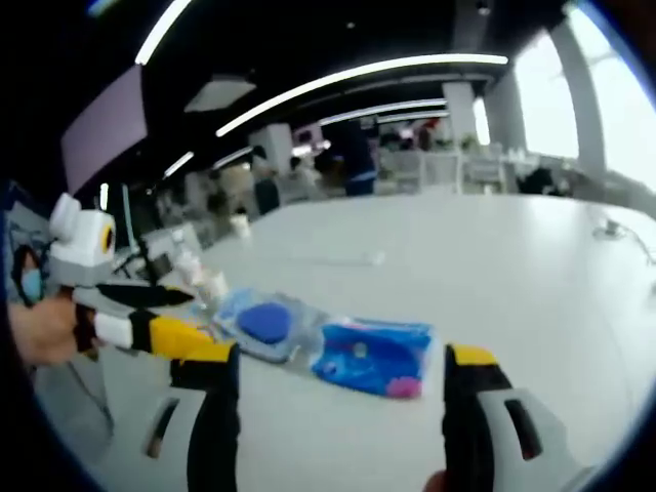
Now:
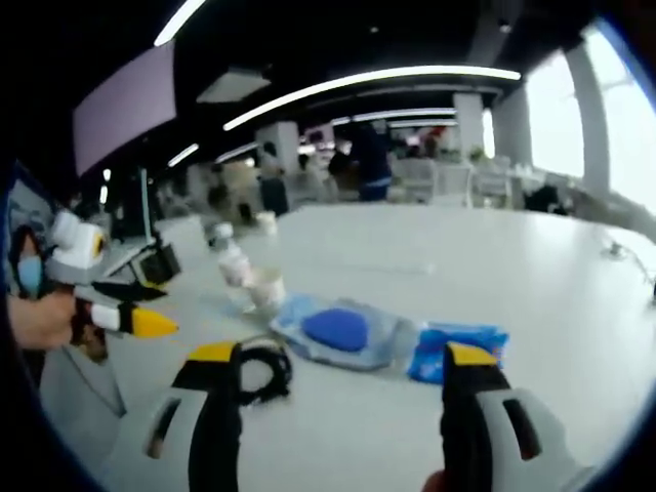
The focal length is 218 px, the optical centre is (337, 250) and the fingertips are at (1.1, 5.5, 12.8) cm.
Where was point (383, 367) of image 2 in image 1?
[287, 360]
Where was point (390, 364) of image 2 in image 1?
[289, 357]
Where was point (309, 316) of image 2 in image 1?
[245, 309]
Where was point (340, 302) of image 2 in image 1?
[276, 297]
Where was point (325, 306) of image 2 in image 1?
[260, 301]
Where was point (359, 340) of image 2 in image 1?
[281, 334]
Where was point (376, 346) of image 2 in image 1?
[293, 340]
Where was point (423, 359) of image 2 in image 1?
[331, 356]
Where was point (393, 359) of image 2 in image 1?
[293, 352]
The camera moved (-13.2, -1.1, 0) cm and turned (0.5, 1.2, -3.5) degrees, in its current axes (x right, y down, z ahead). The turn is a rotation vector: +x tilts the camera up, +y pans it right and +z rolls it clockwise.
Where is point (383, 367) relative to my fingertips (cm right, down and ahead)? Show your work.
Match in image 1: (287, 360)
Lens distortion: too large to triangulate
Estimated depth ~ 24.0 cm
Right of the camera ~ 5.7 cm
Down from the camera ~ 14.7 cm
From the fingertips = (right, down, depth) - fingertips = (5.7, 14.7, 24.0) - (1.1, 5.5, 12.8) = (4.6, 9.2, 11.2) cm
Is that point where the fingertips would close? no
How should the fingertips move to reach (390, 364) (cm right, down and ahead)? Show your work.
Match in image 1: (289, 357)
Lens distortion: too large to triangulate
Estimated depth ~ 24.4 cm
Right of the camera ~ 6.6 cm
Down from the camera ~ 14.5 cm
From the fingertips = (right, down, depth) - fingertips = (6.6, 14.5, 24.4) - (1.1, 5.5, 12.8) = (5.5, 9.0, 11.6) cm
Is that point where the fingertips would close? no
